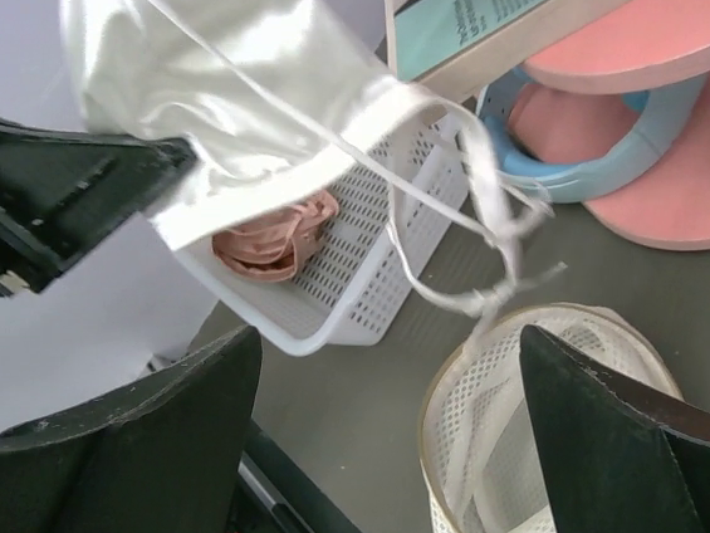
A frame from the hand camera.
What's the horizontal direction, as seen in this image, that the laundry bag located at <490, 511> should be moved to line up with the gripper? Left.
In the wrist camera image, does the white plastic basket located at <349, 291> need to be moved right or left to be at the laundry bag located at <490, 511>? Right.
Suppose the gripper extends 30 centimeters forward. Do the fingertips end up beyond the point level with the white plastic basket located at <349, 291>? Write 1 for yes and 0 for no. 1
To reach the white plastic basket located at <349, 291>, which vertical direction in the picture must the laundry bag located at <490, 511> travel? Up.
